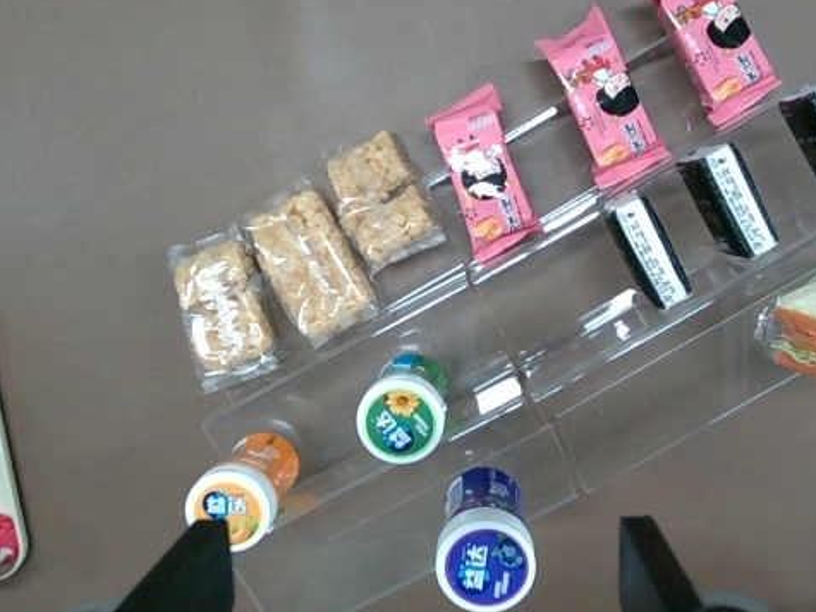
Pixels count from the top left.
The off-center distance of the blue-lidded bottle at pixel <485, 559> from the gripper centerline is 15mm to the right.
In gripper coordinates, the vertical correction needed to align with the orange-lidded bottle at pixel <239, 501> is 110mm down.
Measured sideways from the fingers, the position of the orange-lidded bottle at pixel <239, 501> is 140mm to the left.
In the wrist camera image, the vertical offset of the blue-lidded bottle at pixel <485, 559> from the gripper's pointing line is 114mm down.
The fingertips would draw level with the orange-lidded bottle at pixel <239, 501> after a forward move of 251mm.
